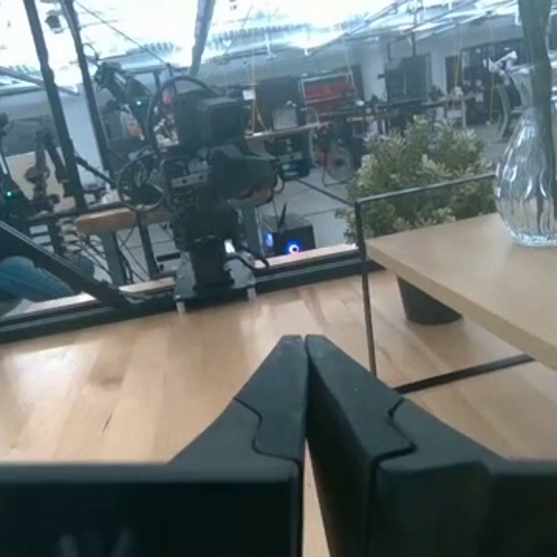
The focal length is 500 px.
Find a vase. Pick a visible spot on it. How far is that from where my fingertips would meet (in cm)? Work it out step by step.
Where the fingertips would meet: pixel (310, 362), depth ≈ 10.9 cm
Vase: pixel (546, 184), depth ≈ 30.5 cm
Forward = object depth - fingertip depth = 30.5 - 10.9 = 19.6 cm
Right of the fingertips ≈ 16.3 cm
Down from the fingertips ≈ -7.4 cm
Straight-line distance = √(forward² + right² + down²) = √(19.6² + 16.3² + (-7.4)²) = 26.5 cm
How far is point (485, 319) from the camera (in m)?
0.258
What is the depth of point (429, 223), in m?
0.479
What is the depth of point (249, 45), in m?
3.914
